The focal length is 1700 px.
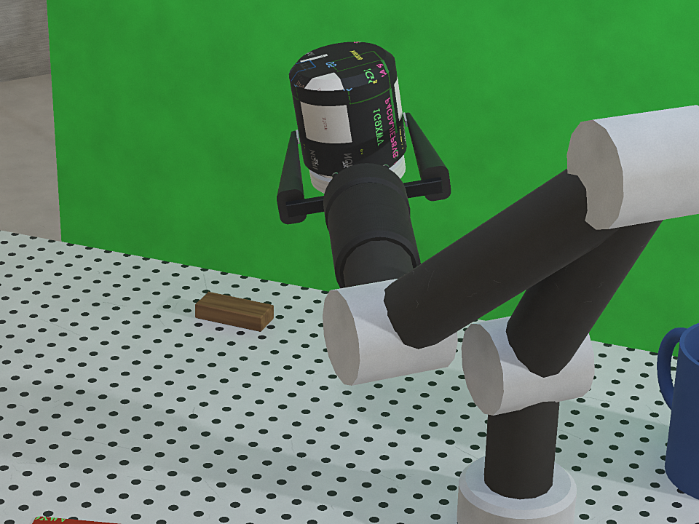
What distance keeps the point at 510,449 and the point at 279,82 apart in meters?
0.659

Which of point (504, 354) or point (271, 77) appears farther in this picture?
point (271, 77)

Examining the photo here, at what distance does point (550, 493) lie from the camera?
1.075 meters

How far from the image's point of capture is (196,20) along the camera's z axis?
63.99 inches

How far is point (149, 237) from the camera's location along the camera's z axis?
1750 mm

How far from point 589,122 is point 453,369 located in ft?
1.459

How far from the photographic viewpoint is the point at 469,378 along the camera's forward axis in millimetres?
1057

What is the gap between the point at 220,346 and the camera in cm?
130.8

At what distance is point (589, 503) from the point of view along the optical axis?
3.698 ft

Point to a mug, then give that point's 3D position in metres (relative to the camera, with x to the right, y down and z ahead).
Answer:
(681, 407), at (0.220, 0.096, 1.124)

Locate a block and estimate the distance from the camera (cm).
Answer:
(234, 311), 133.2 cm

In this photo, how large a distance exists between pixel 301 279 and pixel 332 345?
696 mm

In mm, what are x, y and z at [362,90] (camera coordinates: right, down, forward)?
(10, -123, 1218)

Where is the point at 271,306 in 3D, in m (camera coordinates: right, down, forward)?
(-0.061, 0.035, 1.342)

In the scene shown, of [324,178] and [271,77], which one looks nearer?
[324,178]

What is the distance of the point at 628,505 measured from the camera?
44.32 inches

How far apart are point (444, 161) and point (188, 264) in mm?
312

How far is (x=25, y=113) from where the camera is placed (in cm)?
360.9

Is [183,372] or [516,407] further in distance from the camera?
[183,372]
